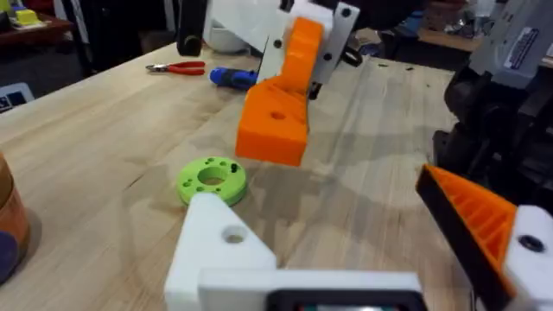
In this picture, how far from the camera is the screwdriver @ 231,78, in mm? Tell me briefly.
Somewhere near 655mm.
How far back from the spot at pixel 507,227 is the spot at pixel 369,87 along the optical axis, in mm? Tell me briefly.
577mm.
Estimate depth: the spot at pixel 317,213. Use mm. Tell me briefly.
Around 392mm.
